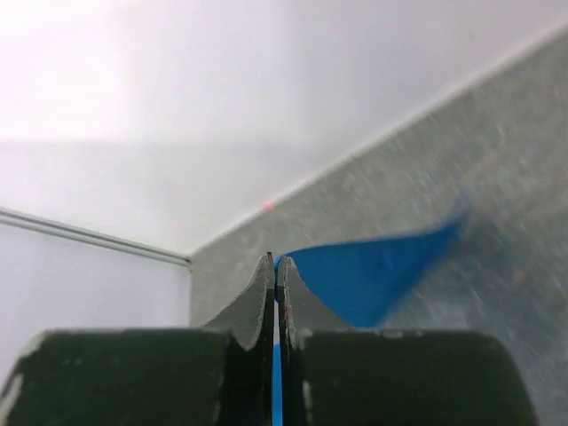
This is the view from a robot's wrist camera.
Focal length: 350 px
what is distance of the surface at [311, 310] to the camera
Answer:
The surface at [311, 310] is at a depth of 8.8 cm.
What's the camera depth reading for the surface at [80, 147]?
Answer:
The image puts the surface at [80, 147] at a depth of 69.5 cm.
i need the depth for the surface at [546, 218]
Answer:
From where the picture was taken, the surface at [546, 218] is about 46.1 cm away.
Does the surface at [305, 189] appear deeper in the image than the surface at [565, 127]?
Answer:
yes
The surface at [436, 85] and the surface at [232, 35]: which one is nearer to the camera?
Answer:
The nearer to the camera, of the surface at [436, 85] and the surface at [232, 35], is the surface at [232, 35].
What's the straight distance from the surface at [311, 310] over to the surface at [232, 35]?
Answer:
A straight line from the surface at [311, 310] to the surface at [232, 35] would be 52.1 cm long.
